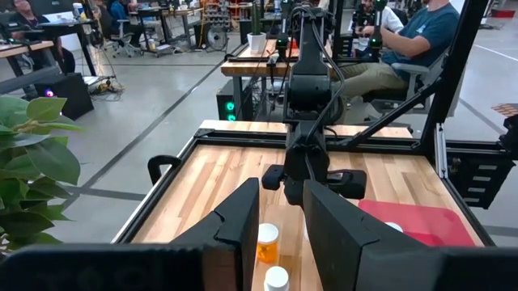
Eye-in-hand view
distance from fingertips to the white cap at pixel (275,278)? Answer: From the fingertips, the distance to the white cap at pixel (275,278) comes to 34.8 centimetres.
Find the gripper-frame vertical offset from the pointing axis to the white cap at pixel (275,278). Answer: The up/down offset of the white cap at pixel (275,278) from the tool axis, in the end effector's frame, is 27.4 centimetres down.
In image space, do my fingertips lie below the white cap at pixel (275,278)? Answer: No.
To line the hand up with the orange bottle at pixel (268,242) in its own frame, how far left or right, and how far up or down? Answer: The alignment correction needed for the orange bottle at pixel (268,242) in the gripper frame is 0.2 centimetres to the right and 26.6 centimetres down.
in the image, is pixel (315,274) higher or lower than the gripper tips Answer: In the image, pixel (315,274) appears lower than the gripper tips.
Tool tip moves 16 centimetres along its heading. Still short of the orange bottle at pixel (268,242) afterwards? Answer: yes
